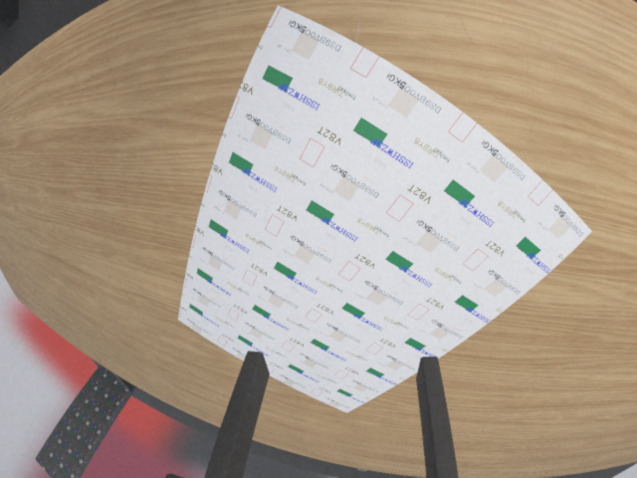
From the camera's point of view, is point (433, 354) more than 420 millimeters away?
No
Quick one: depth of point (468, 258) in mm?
It's 164 millimeters away.
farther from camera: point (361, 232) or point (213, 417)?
My answer is point (213, 417).
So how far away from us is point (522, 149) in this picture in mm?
123 millimeters.
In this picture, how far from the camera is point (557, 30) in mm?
86 millimeters, roughly.
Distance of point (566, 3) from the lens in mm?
It's 77 millimeters away.
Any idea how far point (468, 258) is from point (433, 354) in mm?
It comes to 94 millimeters.
